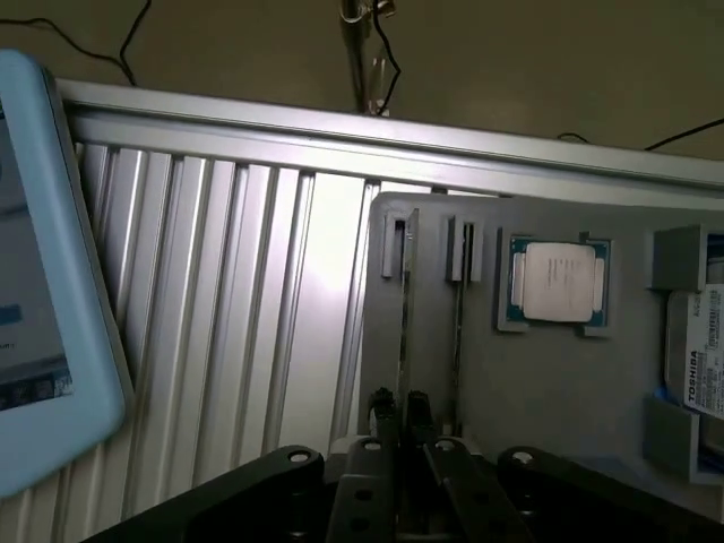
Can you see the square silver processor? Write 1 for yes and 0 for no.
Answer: 1
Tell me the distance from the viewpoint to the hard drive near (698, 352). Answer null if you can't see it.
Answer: The depth is 215 millimeters.
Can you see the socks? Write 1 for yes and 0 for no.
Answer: 0
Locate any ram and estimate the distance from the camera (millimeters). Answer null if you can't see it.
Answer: (403, 322), 252 millimeters
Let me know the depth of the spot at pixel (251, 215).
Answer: That's 263 millimeters.
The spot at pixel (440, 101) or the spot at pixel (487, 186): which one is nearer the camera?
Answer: The spot at pixel (487, 186) is closest.
